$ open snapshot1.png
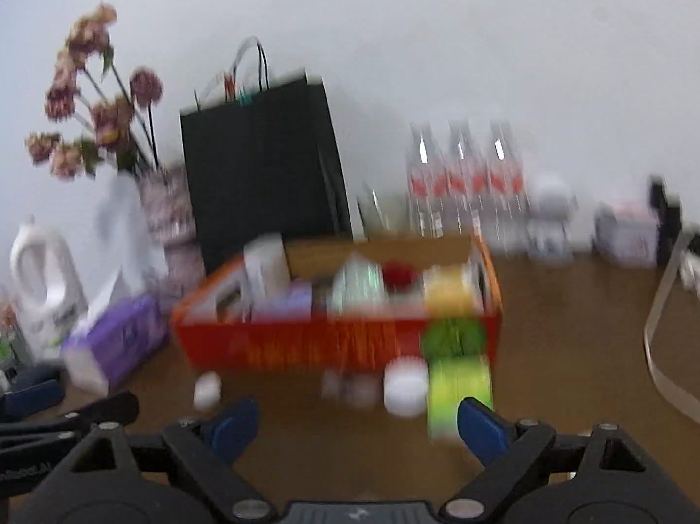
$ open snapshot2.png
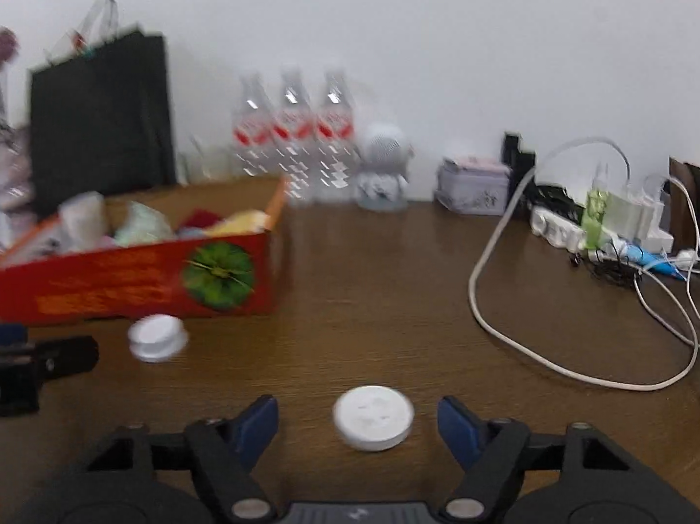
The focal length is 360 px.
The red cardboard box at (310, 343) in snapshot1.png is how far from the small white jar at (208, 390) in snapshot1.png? 115 mm
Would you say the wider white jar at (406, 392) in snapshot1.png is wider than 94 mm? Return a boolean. False
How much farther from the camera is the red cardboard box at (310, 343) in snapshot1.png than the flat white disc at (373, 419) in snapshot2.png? 140 mm
